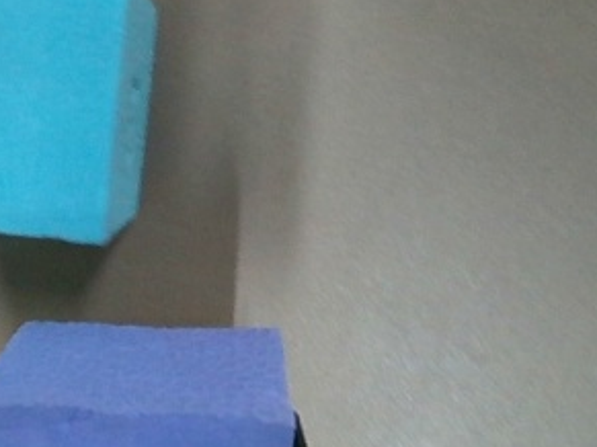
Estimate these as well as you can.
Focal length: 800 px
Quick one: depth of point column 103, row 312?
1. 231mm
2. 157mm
1
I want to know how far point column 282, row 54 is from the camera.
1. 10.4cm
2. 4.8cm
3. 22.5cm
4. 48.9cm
3
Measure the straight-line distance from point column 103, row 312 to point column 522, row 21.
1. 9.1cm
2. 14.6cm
2
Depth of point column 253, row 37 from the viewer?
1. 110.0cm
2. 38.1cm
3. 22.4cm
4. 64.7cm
3
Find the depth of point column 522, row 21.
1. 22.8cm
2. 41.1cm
1
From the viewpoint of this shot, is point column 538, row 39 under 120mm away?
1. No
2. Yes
1
